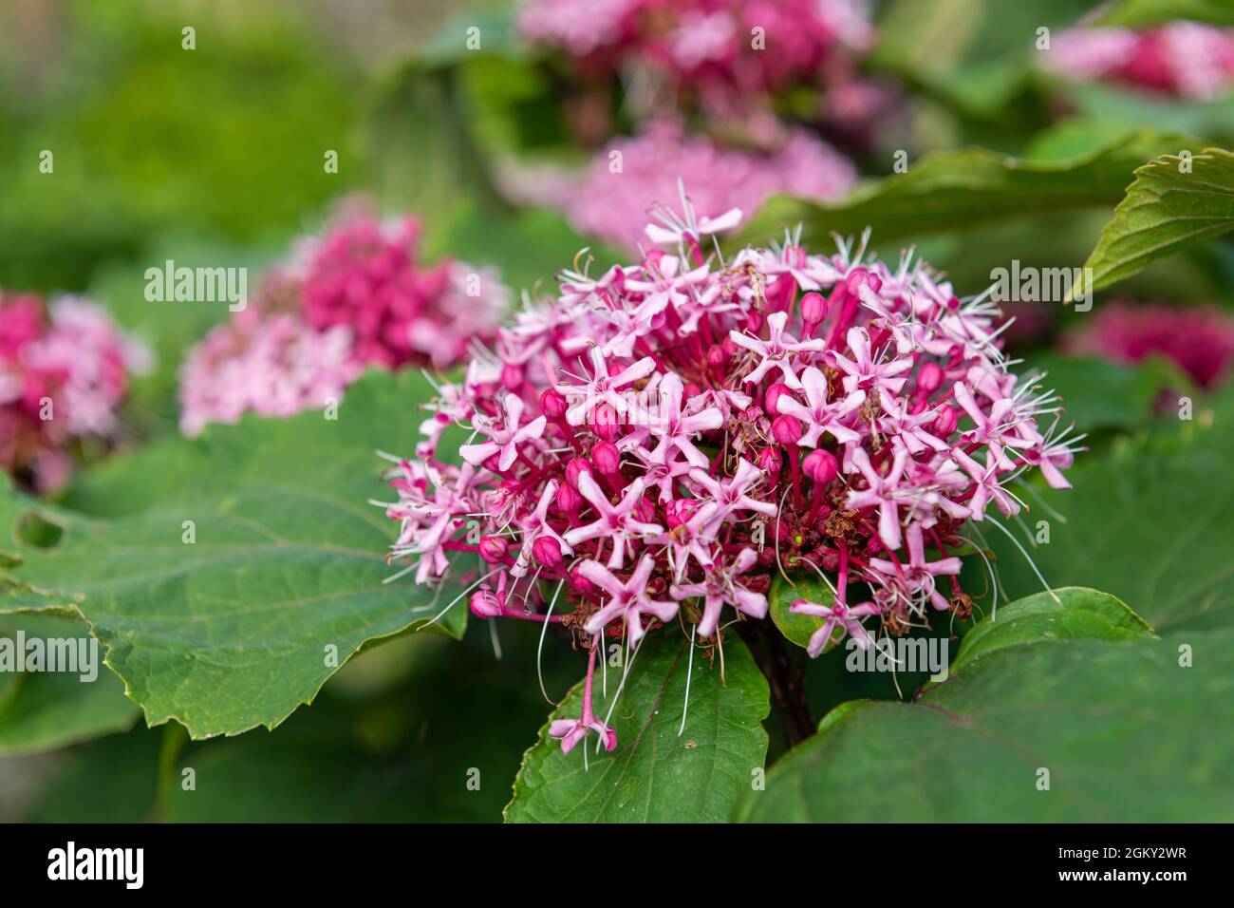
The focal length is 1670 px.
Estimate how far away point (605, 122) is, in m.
0.483
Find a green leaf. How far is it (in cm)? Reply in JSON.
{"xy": [966, 193], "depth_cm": 33.5}
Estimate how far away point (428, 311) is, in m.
0.392
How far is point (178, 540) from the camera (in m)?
0.323
